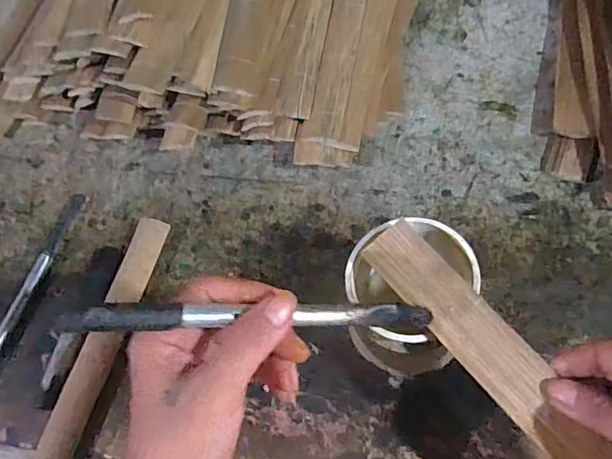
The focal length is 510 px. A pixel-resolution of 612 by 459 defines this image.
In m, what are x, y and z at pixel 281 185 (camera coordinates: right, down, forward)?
(-0.026, -0.047, 0.549)

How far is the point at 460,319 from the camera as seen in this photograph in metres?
0.337

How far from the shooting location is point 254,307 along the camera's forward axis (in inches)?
10.93

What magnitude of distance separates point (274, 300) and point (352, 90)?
334 mm

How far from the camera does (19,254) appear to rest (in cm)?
53.3

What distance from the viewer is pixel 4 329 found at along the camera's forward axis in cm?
49.0

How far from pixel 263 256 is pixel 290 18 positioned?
27.1 cm

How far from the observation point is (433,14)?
0.634 m

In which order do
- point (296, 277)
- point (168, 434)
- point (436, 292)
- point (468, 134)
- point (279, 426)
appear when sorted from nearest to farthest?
point (168, 434), point (436, 292), point (279, 426), point (296, 277), point (468, 134)

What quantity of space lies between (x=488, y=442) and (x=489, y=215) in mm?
213

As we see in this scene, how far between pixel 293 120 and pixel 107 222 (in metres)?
0.223

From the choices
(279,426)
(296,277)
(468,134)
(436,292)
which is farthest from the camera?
(468,134)

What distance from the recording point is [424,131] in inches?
22.08

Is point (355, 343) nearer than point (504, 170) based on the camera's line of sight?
Yes

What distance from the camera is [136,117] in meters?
0.572

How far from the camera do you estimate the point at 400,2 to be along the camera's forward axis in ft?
2.043

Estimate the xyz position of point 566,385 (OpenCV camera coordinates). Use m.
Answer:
(0.163, 0.097, 0.310)

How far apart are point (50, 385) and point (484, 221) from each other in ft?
1.400

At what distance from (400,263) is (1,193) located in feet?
1.501

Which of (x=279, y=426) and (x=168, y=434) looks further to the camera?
(x=279, y=426)

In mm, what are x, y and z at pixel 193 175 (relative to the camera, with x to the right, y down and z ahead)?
(-123, -60, 570)

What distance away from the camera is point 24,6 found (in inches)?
27.37

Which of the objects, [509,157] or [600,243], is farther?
[509,157]
